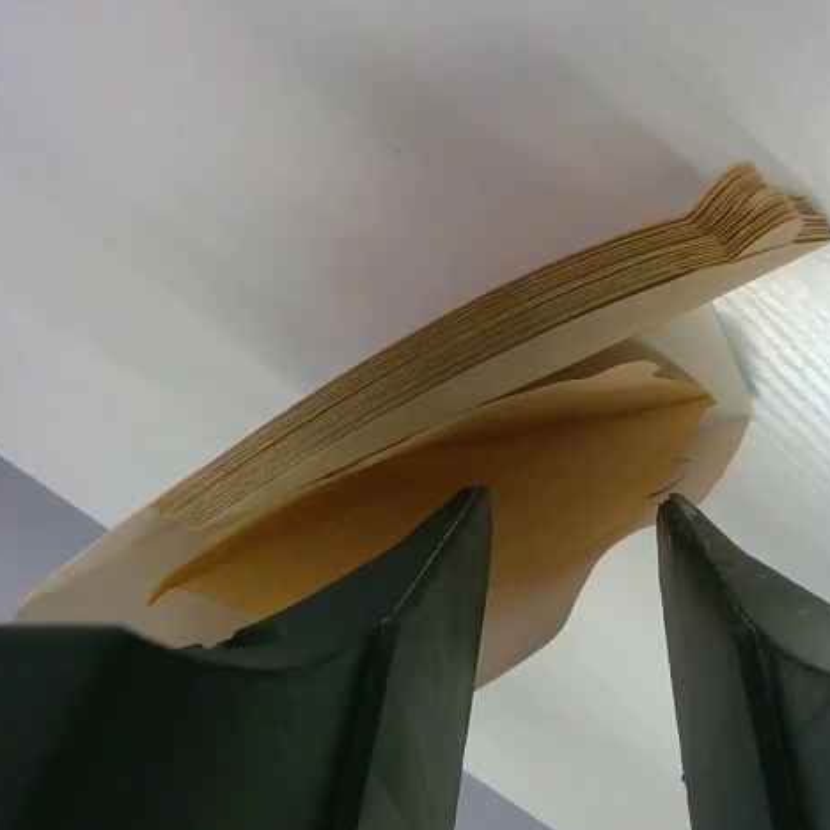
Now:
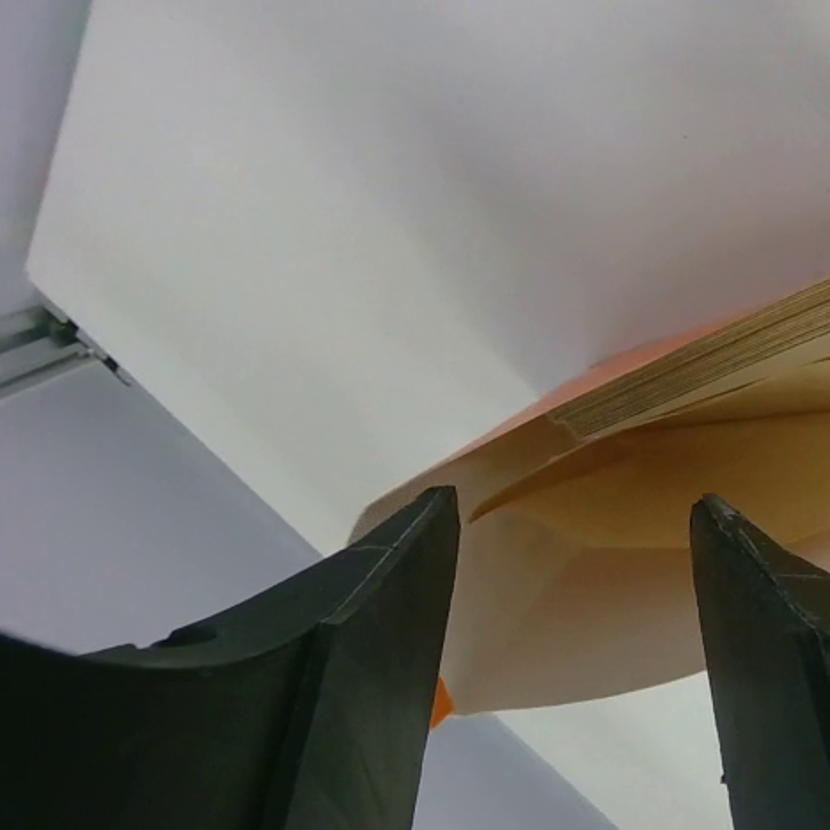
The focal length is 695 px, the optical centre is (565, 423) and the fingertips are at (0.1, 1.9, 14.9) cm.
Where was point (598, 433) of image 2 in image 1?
[217, 517]
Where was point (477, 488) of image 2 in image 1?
[148, 572]
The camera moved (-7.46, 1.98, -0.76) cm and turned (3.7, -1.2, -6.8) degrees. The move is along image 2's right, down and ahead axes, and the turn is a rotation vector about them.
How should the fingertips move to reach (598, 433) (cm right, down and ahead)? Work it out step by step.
Same point in image 1: (217, 517)
Lens distortion: small
Corrected for the turn = (217, 517) rotated by (-3.7, 1.2, 6.8) degrees = (221, 521)
Shift in x = 221 - 598 = -377 px
Pixels from centre = 221 - 565 = -344 px
Depth = (focal length × move right - pixels from centre × move ahead) / shift = (695 × (-7.46) - (-344) × (-0.76)) / (-377) = (-5184.7 - 261.44) / (-377) = -5446.14 / (-377) = 14.4 cm
Right of the camera = (x - centre x) × depth / focal length = (598 - 565) × 14.4 / 695 = 0.7 cm
Down from the camera = (y - centre y) × depth / focal length = (433 - 423) × 14.4 / 695 = 0.2 cm
From the fingertips = (right, down, depth) - fingertips = (0.7, 0.2, 14.4) - (0.1, 1.9, 14.9) = (0.6, -1.7, -0.5) cm
Would the fingertips close on that exact spot? maybe
